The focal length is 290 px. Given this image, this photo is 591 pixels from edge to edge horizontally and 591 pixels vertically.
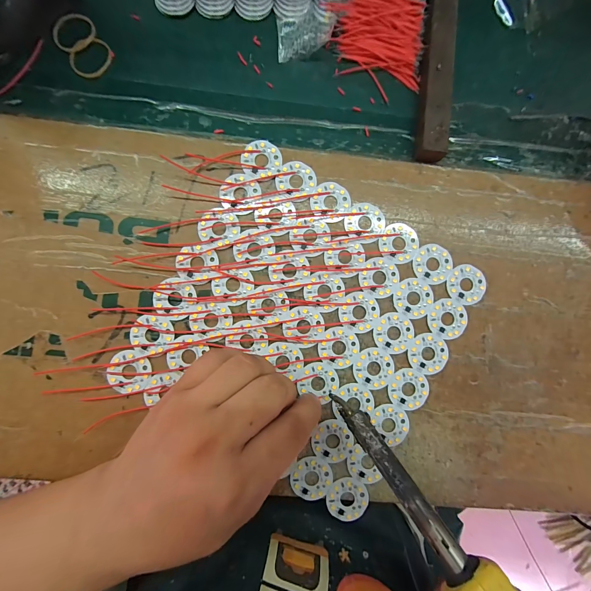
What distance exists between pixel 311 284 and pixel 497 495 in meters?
0.215

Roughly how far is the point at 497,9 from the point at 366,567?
0.440 m

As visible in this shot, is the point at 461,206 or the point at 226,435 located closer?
the point at 226,435

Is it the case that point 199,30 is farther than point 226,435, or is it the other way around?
point 199,30

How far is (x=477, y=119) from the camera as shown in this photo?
235mm

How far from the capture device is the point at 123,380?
0.682 feet

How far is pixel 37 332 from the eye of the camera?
20.9 cm

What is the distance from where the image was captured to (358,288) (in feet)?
0.720

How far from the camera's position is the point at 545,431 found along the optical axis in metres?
0.224

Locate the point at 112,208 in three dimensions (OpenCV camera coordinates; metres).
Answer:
(-0.136, -0.065, 0.215)

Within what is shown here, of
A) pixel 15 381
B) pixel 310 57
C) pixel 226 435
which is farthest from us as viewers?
pixel 310 57

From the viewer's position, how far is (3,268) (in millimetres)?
212

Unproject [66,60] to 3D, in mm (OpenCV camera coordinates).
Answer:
(-176, -181, 222)

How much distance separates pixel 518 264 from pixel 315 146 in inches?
7.28

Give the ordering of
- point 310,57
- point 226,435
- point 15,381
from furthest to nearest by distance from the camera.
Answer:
1. point 310,57
2. point 15,381
3. point 226,435

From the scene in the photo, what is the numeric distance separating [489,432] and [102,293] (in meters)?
0.309

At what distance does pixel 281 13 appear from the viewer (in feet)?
0.748

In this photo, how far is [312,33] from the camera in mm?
219

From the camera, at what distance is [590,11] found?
241 millimetres

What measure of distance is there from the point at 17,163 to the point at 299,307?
0.234 metres

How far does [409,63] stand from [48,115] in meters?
0.280

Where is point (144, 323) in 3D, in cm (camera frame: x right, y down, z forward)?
(-11.0, 2.1, 21.0)

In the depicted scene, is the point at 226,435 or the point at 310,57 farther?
the point at 310,57
